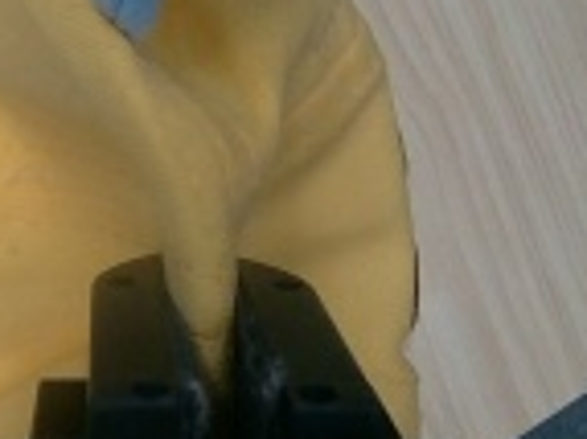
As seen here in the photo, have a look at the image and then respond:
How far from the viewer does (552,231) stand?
0.43 m

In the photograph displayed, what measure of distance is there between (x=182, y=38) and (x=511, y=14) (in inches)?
12.56

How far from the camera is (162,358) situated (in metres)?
0.08

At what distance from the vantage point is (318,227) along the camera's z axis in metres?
0.16

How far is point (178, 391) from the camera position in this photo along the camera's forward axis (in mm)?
78

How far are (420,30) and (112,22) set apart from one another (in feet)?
1.03

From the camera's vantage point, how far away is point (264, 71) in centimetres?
13.4

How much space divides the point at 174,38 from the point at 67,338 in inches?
1.81

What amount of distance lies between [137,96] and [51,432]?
1.50 inches

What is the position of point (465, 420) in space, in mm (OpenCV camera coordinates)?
(72, 88, 404)

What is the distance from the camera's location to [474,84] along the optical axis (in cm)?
41.3

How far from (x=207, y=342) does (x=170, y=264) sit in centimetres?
1.0

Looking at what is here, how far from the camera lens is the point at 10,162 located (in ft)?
0.42

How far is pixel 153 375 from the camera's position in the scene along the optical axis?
81 millimetres

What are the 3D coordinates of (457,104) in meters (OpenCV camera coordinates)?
(0.067, -0.048, 0.409)

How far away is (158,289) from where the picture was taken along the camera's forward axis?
0.10 metres

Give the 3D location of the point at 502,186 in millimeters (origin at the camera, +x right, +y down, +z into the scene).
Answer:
(88, -13, 418)
